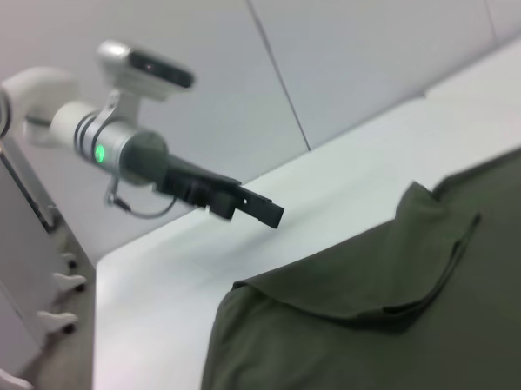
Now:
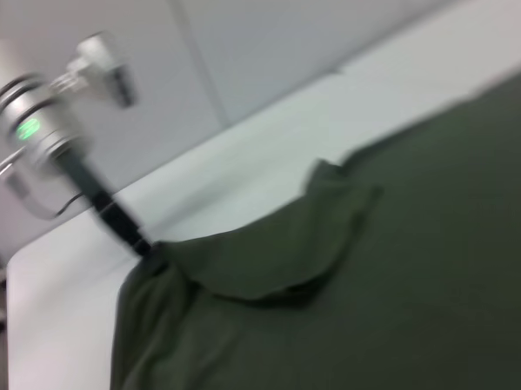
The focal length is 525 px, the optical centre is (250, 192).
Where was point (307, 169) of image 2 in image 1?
[401, 193]
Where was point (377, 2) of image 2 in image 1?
[472, 28]
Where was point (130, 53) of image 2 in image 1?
[224, 72]
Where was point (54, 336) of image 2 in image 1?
[141, 338]
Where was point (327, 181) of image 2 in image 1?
[421, 205]
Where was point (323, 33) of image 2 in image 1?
[415, 58]
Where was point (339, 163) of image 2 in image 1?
[434, 188]
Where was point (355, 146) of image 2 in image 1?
[450, 172]
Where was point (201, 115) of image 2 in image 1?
[286, 134]
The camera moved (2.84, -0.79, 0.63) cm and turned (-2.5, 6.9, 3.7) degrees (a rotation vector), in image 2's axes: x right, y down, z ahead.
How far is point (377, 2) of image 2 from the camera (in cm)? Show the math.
Match in image 1: (472, 28)
Lens distortion: small
Corrected for the turn = (472, 28) rotated by (2.5, -6.9, -3.7) degrees = (392, -2)
Parallax in x = 392 − 377 = 15 px
Pixels from centre = 392 − 250 = 142 px
Depth = (focal length × move right − pixels from centre × move ahead) / parallax = (525 × 2.84 − 142 × 0.63) / 15 = (1491 − 89.46) / 15 = 1401.54 / 15 = 93.4 cm
